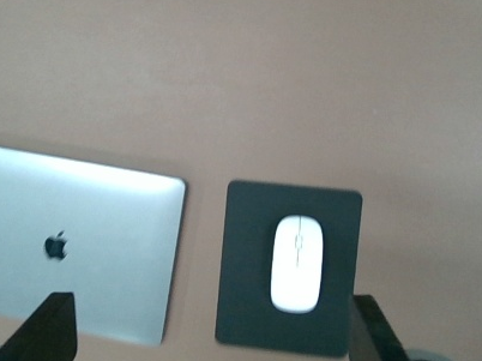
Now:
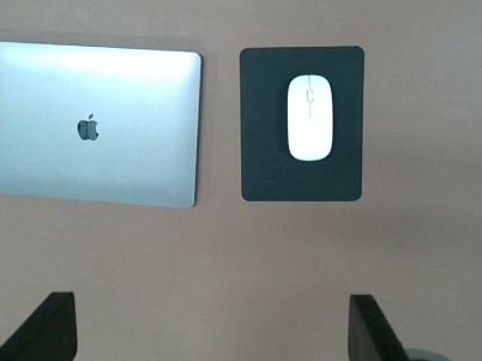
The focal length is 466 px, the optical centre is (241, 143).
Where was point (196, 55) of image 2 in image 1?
[180, 182]
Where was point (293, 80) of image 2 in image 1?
[282, 221]
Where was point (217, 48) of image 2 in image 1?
[204, 176]
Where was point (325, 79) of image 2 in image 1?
[317, 224]
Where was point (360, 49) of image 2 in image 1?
[358, 195]
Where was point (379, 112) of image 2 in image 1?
[373, 264]
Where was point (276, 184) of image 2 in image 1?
[253, 330]
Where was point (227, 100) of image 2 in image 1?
[209, 232]
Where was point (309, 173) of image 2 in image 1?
[291, 323]
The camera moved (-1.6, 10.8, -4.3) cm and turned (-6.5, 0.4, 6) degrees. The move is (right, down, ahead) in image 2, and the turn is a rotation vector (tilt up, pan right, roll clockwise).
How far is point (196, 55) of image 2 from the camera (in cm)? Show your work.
Match in image 1: (180, 182)
Lens distortion: small
With the camera's turn undone = (180, 182) rotated by (6.5, -0.4, -6) degrees = (179, 135)
Shift in y = 135 − 55 = 80 px
Pixels from centre = 135 − 143 = -8 px
Depth = (focal length × move down − pixels from centre × move ahead) ÷ shift = (466 × 10.8 − (-8) × (-4.3)) ÷ 80 = (5032.8 − 34.4) ÷ 80 = 4998.4 ÷ 80 = 62.5 cm
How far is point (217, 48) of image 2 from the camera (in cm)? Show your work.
Match in image 1: (204, 176)
Lens distortion: small
With the camera's turn undone = (204, 176) rotated by (6.5, -0.4, -6) degrees = (202, 127)
Shift in y = 127 − 48 = 79 px
Pixels from centre = 127 − 143 = -16 px
Depth = (focal length × move down − pixels from centre × move ahead) ÷ shift = (466 × 10.8 − (-16) × (-4.3)) ÷ 79 = (5032.8 − 68.8) ÷ 79 = 4964 ÷ 79 = 62.8 cm
